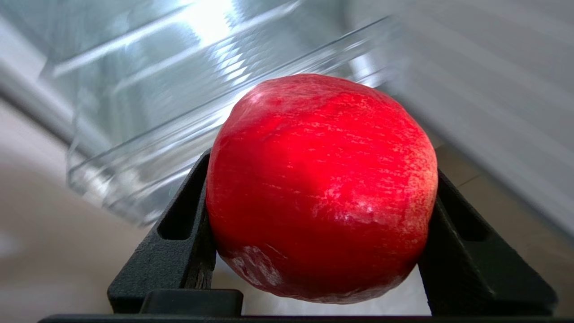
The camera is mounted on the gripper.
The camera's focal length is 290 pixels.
distance camera the point at [427, 85]
Reply in plain English.
From the viewpoint of this photo, the point at [427, 85] is 40.7 cm away.
What is the distance between the camera and the point at [42, 72]? Reply in plain English.
The distance from the camera to the point at [42, 72] is 45.0 cm.
how far away is the point at [427, 85] from the point at [42, 72]
Reply in plain English.
In the real scene, the point at [42, 72] and the point at [427, 85] are separated by 57.4 cm, point to point.
What's the straight distance from the point at [512, 229] over to the point at [547, 197]? Reply in plain English.
The actual distance between the point at [512, 229] and the point at [547, 197] is close to 100.3 cm.
